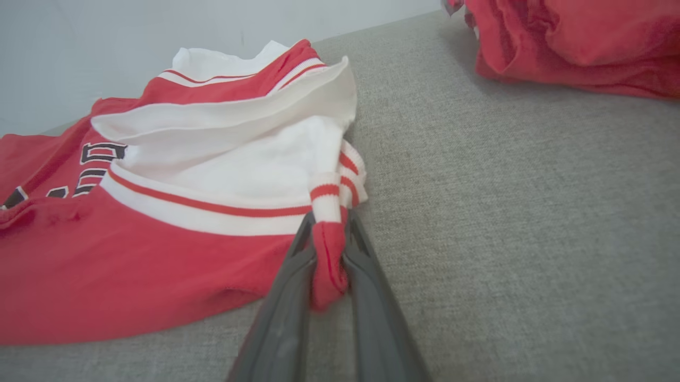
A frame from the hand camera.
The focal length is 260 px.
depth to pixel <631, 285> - 82 millimeters
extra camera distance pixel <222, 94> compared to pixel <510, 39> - 78 millimeters
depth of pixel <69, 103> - 511 millimeters
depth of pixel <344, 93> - 137 millimeters
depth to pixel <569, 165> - 112 millimeters
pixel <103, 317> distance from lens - 109 millimeters
